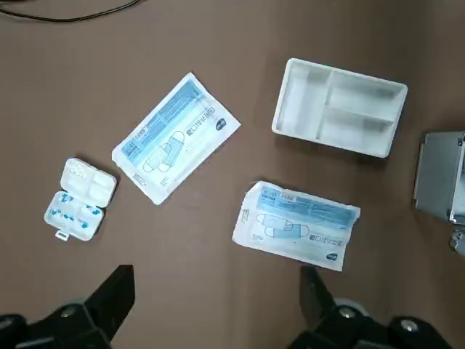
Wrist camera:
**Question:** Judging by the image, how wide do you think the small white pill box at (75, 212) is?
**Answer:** ~11.0cm

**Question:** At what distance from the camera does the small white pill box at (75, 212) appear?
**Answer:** ~60.2cm

